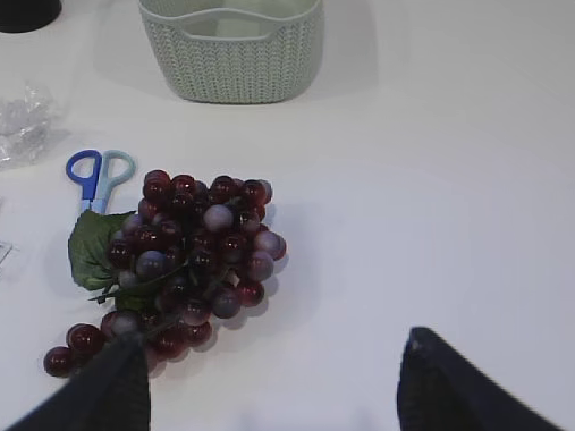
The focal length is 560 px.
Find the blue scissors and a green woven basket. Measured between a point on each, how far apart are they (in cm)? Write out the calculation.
Blue scissors: at (96, 186), depth ≈ 44.7 cm
Green woven basket: at (235, 40), depth ≈ 44.4 cm
Difference across the image ≈ 16.1 cm
Depth difference = 44.7 − 44.4 = 0.3 cm
Distance = √(difference across the image² + depth difference²) = √(16.1² + 0.3²) = 16.1 cm
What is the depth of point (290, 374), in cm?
35.6
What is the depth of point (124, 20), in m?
0.599
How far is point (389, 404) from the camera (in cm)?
34.5
